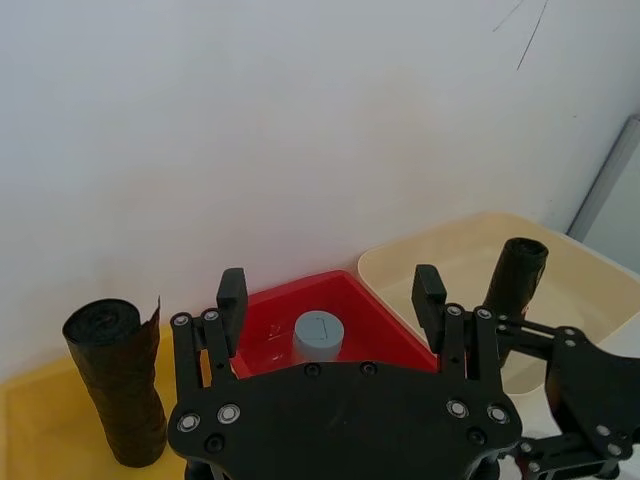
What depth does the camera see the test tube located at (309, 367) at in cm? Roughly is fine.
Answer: Not in this picture
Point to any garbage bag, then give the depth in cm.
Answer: (115, 384), 28cm
